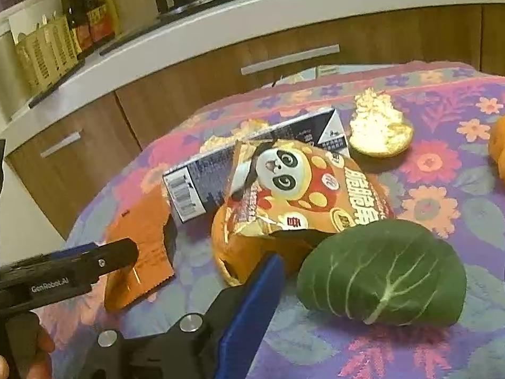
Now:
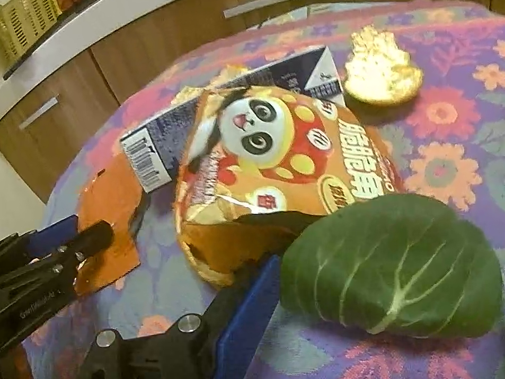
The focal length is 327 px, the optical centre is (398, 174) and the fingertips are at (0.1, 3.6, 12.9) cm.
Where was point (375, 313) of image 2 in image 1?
[372, 302]
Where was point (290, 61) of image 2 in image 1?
[306, 120]
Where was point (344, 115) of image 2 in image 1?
[349, 164]
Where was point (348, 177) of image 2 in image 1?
[352, 210]
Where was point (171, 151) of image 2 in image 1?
[207, 188]
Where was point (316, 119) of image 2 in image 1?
[327, 166]
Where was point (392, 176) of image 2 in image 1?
[387, 211]
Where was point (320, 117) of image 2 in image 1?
[331, 165]
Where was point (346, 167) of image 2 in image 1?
[351, 203]
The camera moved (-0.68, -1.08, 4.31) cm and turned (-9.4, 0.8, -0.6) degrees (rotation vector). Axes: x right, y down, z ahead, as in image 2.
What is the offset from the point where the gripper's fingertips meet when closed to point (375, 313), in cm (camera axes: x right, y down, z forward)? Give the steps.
Match in image 1: (372, 302)
Lens distortion: small
Corrected for the turn = (372, 302) rotated by (9.4, -0.8, 0.6) degrees = (368, 243)
Disparity in y = 243 - 313 = -70 px
Pixels from centre = 243 - 174 = 69 px
Depth = (focal length * move down - pixels from centre * move ahead) / disparity = (327 * (-1.08) - 69 * 4.31) / (-70) = (-353.16 - 297.39) / (-70) = -650.55 / (-70) = 9.3 cm
Right of the camera ≈ -0.7 cm
Down from the camera ≈ 4.2 cm
From the fingertips = (right, down, depth) - fingertips = (-0.7, 4.2, 9.3) - (0.1, 3.6, 12.9) = (-0.8, 0.6, -3.6) cm
Is that point where the fingertips would close? maybe
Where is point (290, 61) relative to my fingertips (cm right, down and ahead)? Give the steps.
Match in image 1: (306, 120)
Lens distortion: too large to triangulate
Depth ≈ 15.7 cm
Right of the camera ≈ -5.6 cm
Down from the camera ≈ -5.9 cm
From the fingertips = (right, down, depth) - fingertips = (-5.6, -5.9, 15.7) - (0.1, 3.6, 12.9) = (-5.7, -9.5, 2.8) cm
Is that point where the fingertips would close? no
